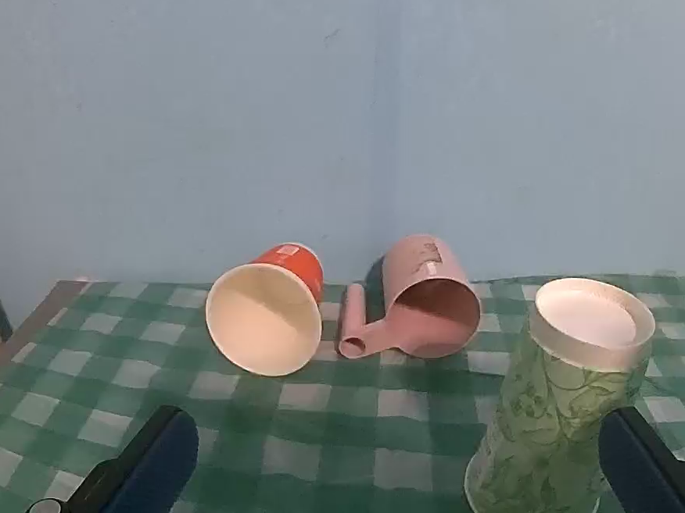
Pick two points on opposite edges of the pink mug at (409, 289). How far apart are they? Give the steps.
True size ≈ 10.4 cm
Edges: (409, 236), (409, 356)
Size in pixels = 356 − 236 = 120 px
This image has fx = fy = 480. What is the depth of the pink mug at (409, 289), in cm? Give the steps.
Distance = focal length × true size / size in pixels = 480 × 10.4 / 120 = 41.6 cm
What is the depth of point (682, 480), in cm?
7.3
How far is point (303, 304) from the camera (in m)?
0.351
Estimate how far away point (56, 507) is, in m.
0.062
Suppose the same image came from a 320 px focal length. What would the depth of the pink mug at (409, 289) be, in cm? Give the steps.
Distance = focal length × true size / size in pixels = 320 × 10.4 / 120 = 27.7 cm
